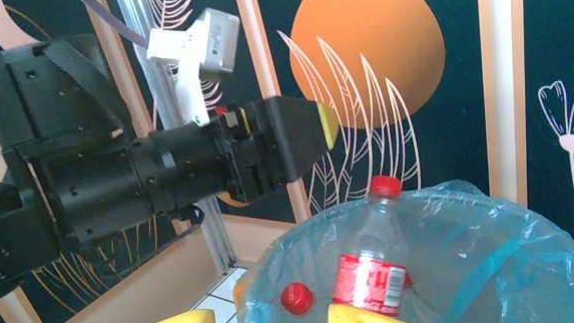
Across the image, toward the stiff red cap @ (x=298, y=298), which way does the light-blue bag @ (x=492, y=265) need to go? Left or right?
left
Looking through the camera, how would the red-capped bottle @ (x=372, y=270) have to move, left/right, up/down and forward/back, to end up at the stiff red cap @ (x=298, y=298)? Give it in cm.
left by 6.3 cm, down by 3.4 cm, forward by 3.1 cm
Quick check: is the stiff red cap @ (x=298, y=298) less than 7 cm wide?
yes
